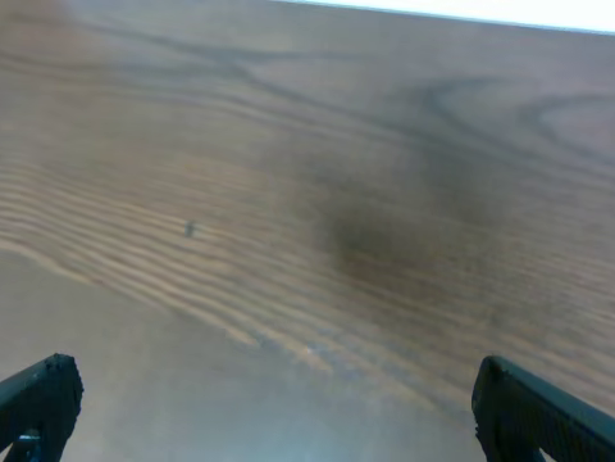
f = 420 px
**Question:** Which one is less deep in the scene, pixel (258,397) or pixel (515,155)? Format: JSON
**Answer:** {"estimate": "pixel (258,397)"}

**Question:** Estimate the true distance between pixel (176,338) and pixel (98,267). Measure in millimeters. Format: JSON
**Answer:** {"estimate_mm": 101}

**Question:** How far off is pixel (460,266) from whoever took this picture, in millimeters? Format: JSON
**Answer:** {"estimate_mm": 321}

**Question:** How far away from the viewer does pixel (555,279) sit, in millimeters? Format: JSON
**Answer:** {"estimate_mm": 311}

**Question:** How distant is pixel (460,266) from pixel (555,279), in millimeters? Format: JSON
**Answer:** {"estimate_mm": 64}

